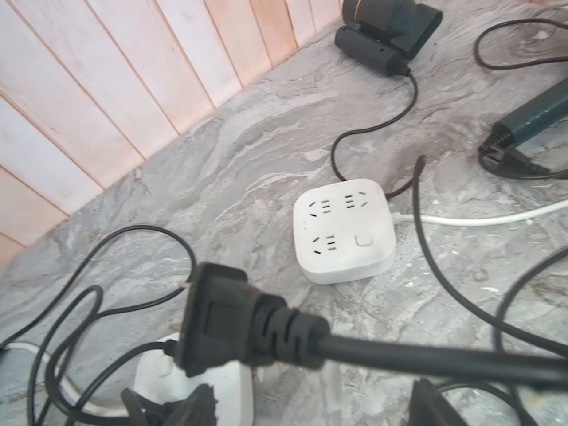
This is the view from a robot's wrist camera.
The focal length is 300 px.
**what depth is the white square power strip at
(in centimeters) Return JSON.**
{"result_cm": 28.1}

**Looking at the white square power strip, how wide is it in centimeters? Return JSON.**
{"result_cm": 9.5}

